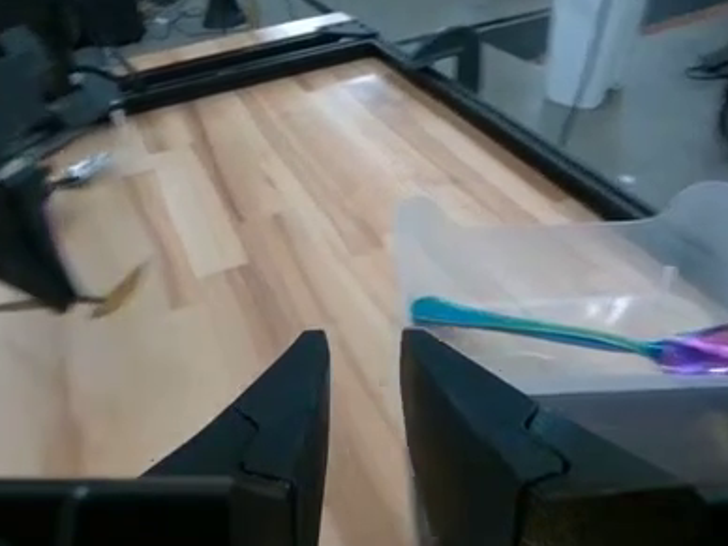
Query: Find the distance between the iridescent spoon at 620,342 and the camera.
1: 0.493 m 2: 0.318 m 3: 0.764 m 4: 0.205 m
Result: 2
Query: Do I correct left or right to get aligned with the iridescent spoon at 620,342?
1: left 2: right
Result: 2
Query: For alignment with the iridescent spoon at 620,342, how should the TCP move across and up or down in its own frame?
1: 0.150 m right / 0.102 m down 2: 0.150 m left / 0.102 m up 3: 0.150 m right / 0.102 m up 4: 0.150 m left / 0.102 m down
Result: 1
